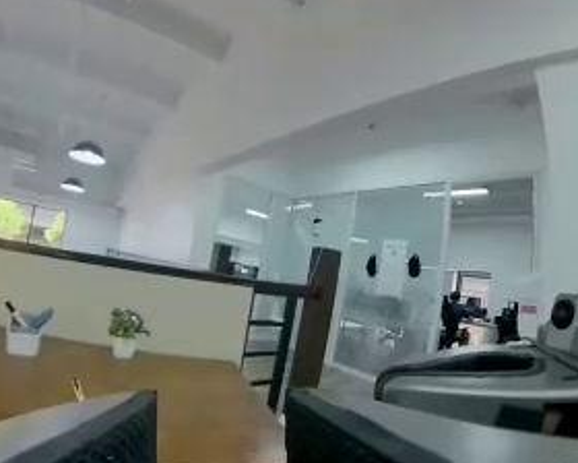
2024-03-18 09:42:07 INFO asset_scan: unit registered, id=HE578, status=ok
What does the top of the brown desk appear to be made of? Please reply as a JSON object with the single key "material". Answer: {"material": "wood"}
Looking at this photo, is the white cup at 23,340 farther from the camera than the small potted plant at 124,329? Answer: No.
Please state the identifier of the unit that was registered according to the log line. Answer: The identifier of the registered unit is HE578.
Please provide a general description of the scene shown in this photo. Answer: The photo shows a bright, white-walled office viewed at a tilt from above a brown desk, on which stand a small potted plant and a white container holding pens or similar items. Beyond a low partition are glass-walled rooms, one of which has a seated person visible inside. Dome-shaped lamps hang from the ceiling on the left, and dark gripper parts appear along the bottom edge.
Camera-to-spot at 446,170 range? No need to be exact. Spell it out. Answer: Three hundred forty-five centimetres.
